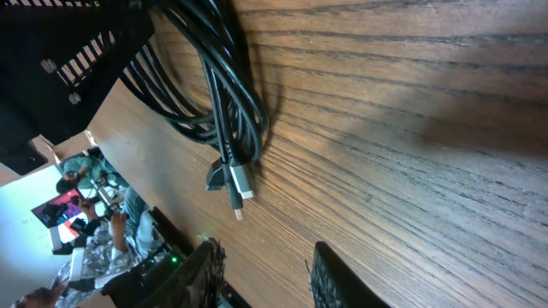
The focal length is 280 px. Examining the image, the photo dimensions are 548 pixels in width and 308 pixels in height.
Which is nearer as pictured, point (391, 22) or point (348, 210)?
point (391, 22)

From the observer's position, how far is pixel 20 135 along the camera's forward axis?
0.130 m

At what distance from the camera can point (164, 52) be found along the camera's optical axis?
0.196 metres

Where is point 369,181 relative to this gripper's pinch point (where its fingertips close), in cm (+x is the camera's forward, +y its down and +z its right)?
(2.2, -2.3, 4.1)

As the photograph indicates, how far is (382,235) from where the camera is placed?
128 millimetres

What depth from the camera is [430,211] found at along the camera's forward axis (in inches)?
4.02

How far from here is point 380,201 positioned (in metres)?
0.118

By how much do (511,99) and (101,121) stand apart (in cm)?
64.1

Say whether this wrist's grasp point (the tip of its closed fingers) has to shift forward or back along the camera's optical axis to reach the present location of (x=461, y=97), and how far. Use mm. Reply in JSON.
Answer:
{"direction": "back", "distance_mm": 19}

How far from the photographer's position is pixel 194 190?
12.52 inches

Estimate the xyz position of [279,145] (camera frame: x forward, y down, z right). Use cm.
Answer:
(15.2, -0.4, 0.4)

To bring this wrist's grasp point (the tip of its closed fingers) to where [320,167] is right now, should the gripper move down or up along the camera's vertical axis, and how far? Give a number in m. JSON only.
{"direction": "up", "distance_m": 0.028}

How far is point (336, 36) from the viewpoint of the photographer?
94 millimetres

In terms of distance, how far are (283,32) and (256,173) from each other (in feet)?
0.327

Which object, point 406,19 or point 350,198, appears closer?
point 406,19

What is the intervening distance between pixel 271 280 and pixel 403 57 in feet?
0.842

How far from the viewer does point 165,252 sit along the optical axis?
51.6cm

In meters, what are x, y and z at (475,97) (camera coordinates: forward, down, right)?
(0.073, -0.015, 0.054)

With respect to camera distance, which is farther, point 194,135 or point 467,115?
point 194,135

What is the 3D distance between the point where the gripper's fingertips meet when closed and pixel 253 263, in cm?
21.6

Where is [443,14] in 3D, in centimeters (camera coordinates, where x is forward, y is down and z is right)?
(6.9, -3.5, 4.3)

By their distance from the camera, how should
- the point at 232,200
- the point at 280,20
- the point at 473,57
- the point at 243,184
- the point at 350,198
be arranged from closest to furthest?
the point at 473,57, the point at 280,20, the point at 350,198, the point at 243,184, the point at 232,200

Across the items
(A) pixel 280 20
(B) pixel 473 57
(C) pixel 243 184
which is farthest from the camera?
(C) pixel 243 184

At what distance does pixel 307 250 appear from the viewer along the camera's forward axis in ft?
0.620

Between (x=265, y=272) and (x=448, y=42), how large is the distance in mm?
266

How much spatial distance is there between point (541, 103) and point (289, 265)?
199 mm

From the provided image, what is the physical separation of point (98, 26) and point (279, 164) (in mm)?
120
